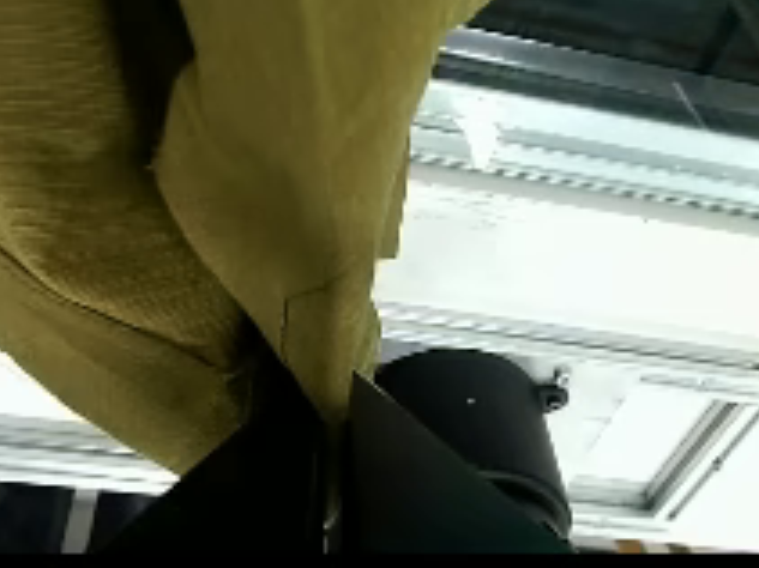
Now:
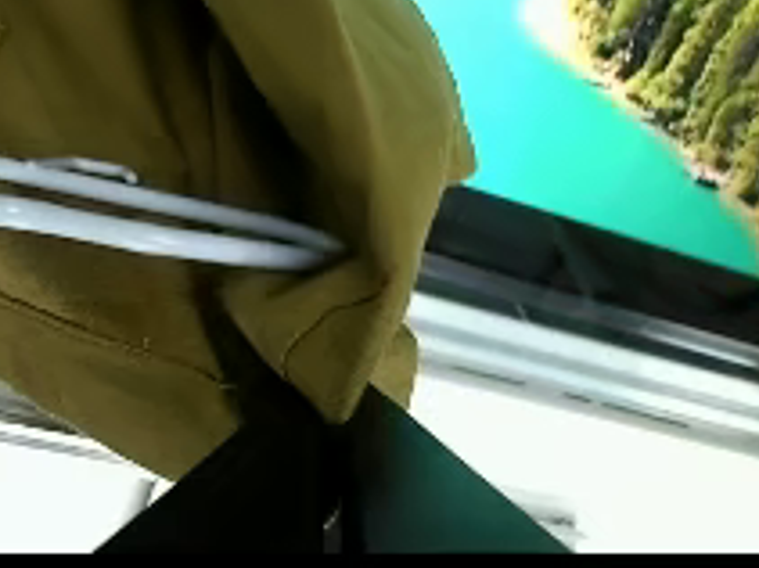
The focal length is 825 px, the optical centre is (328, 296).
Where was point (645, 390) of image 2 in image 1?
out of view
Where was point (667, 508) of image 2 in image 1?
out of view
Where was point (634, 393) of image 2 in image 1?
out of view
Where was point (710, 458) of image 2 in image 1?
out of view
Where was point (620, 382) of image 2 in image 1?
out of view
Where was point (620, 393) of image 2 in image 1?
out of view
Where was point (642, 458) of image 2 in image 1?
out of view
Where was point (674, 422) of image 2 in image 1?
out of view
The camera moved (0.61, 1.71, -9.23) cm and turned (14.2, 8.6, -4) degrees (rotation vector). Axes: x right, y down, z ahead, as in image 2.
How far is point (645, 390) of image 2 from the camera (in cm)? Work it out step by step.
In image 1: out of view, so can't triangulate
Depth: about 50.3 cm
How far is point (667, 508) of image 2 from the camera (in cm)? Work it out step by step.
In image 1: out of view, so can't triangulate
Depth: about 54.7 cm
